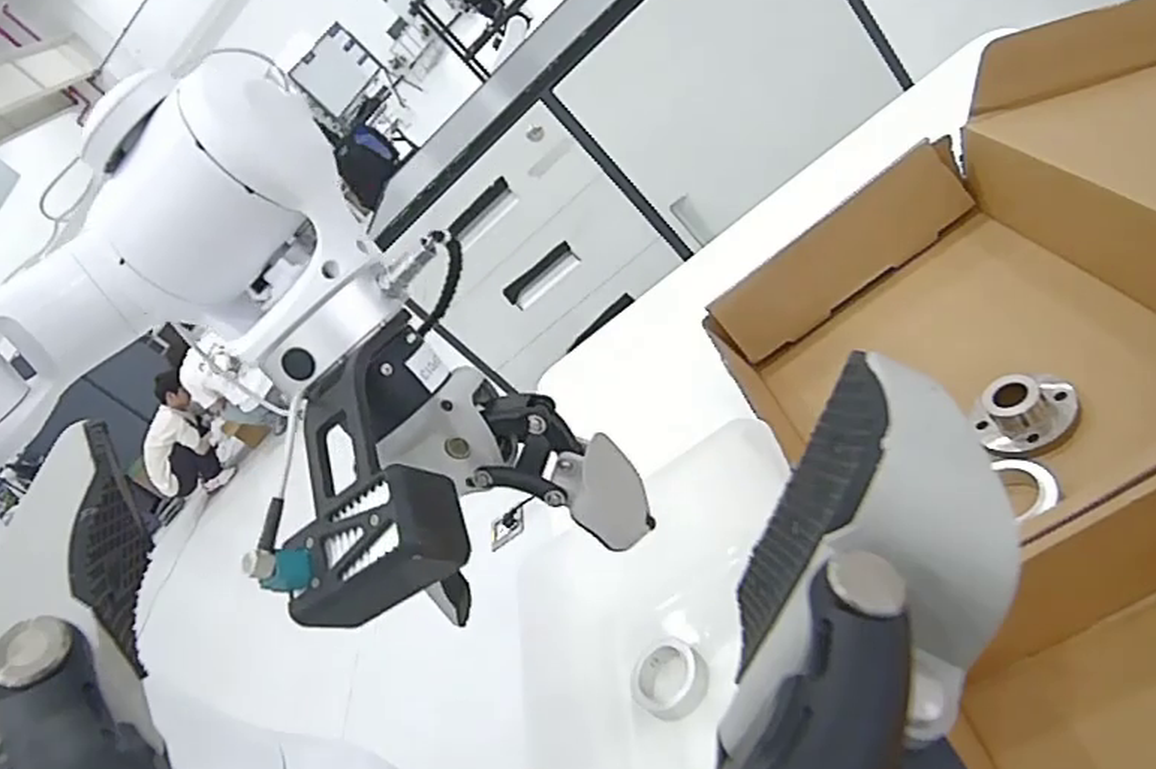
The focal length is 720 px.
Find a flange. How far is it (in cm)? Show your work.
Pixel: (1017, 406)
Edges: (1027, 374), (1027, 457)
Apparent span = 457 - 374 = 83 px
Actual span ≈ 4.7 cm
Distance from the camera = focal length * actual span / apparent span = 720 * 4.7 / 83 = 40.8 cm
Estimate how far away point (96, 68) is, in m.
5.96
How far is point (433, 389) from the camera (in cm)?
32.2
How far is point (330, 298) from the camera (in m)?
0.30
